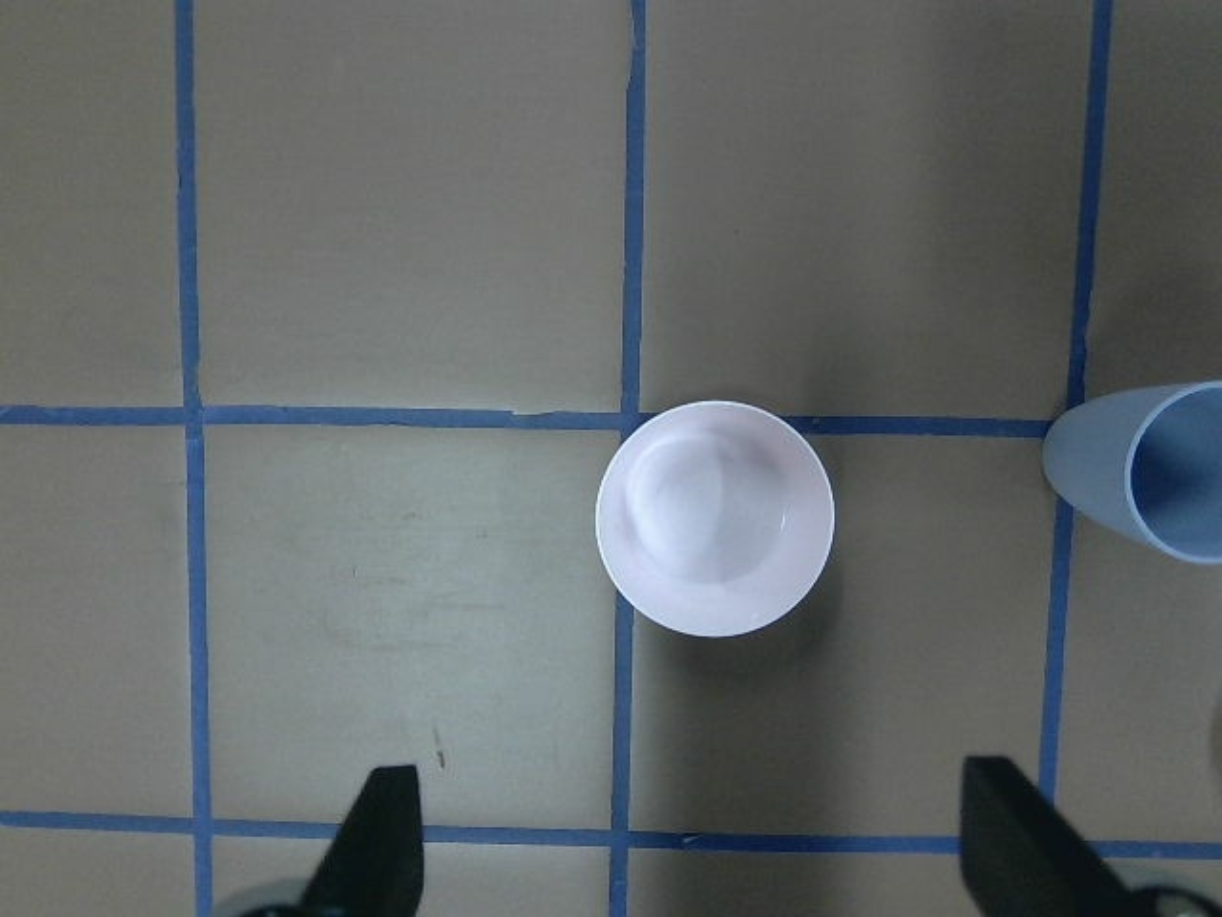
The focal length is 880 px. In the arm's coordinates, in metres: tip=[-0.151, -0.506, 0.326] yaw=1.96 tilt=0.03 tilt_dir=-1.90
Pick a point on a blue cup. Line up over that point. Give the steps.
Blue cup: at (1127, 476)
Where the gripper would land: (653, 514)
Offset right in the picture ≈ 0.205 m
Offset up in the picture ≈ 0.030 m
Picture right, in the arm's axes = (cos(yaw), sin(yaw)) = (cos(1.96), sin(1.96)) = (-0.379, 0.925)
Picture up, in the arm's axes = (-sin(yaw), cos(yaw)) = (-0.925, -0.379)
Move = offset right × picture right + offset up × picture up = 0.205 × (-0.379, 0.925) + 0.030 × (-0.925, -0.379) = (-0.105, 0.178) m
New position = tip + move = (-0.151, -0.506) + (-0.105, 0.178) = (-0.256, -0.328) m
Distance to move = √((-0.105)² + 0.178²) = 0.207 m
Lined up before moving (within 0.02 m)? 0.207 ≥ 0.02, so no
